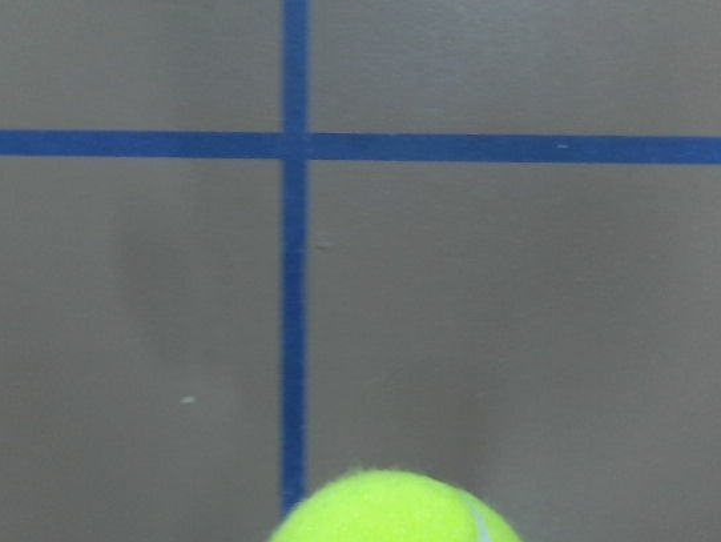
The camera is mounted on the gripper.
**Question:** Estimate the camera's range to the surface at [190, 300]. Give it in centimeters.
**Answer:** The surface at [190, 300] sits about 26.6 cm away.

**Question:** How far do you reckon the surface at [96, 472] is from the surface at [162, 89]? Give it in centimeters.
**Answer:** Somewhere around 17.3 cm.

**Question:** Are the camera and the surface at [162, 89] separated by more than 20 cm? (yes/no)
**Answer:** yes

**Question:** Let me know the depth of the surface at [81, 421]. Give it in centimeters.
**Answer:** Depth: 27.2 cm.

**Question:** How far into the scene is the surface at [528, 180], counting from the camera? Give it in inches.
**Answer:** Looks like 10.0 in.

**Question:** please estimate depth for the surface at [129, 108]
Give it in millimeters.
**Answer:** Roughly 265 mm.

